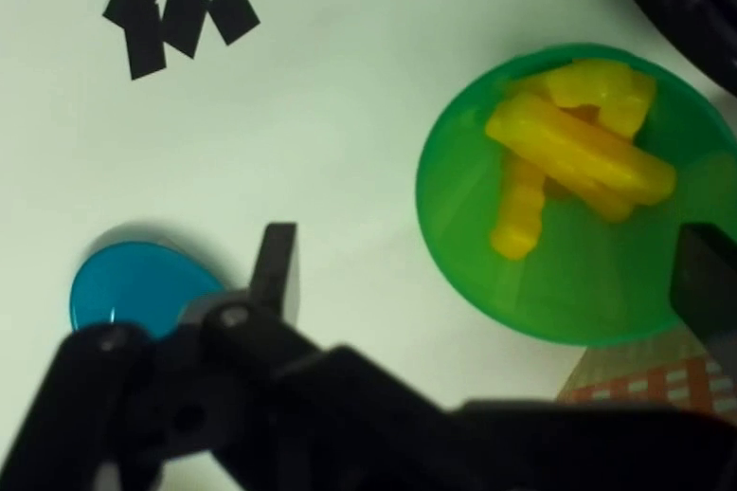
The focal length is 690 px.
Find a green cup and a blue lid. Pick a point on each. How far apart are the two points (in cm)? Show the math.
Green cup: pixel (583, 294), depth ~ 20.4 cm
Blue lid: pixel (136, 284), depth ~ 32.1 cm
Difference in the image plane ~ 16.8 cm
Depth difference = 32.1 - 20.4 = 11.7 cm
Total distance = sqrt(difference in the image plane**2 + depth difference**2) = sqrt(16.8**2 + 11.7**2) = 20.5 cm
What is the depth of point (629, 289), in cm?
19.9
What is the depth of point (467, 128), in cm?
20.9
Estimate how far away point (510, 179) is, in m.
0.22
